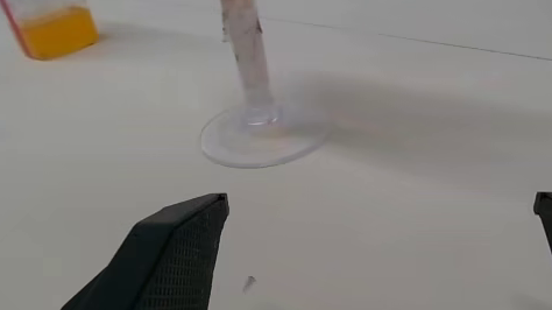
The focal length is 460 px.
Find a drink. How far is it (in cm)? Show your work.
Location: (50, 36)
Edges: (51, 14), (63, 54)
Size in the image = sqrt((63 - 51)^2 + (54 - 14)^2) = 42 px
Actual size: about 3.1 cm
Distance from the camera = focal length * actual size / size in the image = 460 * 3.1 / 42 = 34.0 cm
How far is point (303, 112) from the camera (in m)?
0.25
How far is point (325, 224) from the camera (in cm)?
17.0
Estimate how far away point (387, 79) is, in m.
0.27
